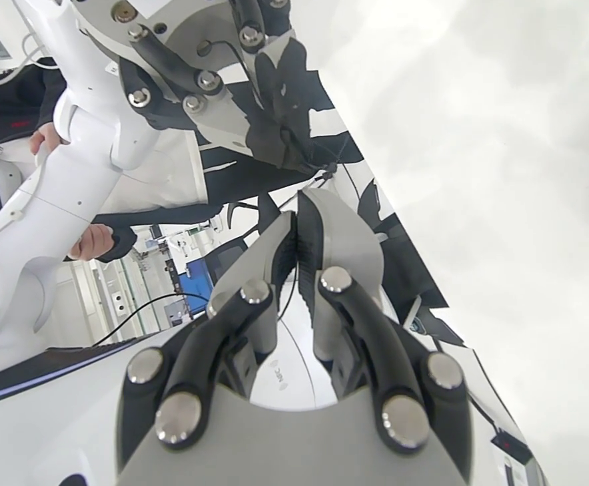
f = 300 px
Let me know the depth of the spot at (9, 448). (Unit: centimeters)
About 29.0 cm.
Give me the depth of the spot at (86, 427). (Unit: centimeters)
About 31.9 cm.
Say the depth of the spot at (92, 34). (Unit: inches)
About 4.6 in.
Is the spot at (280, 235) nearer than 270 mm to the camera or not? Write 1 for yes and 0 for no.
1
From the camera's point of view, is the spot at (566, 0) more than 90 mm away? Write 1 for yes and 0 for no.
1
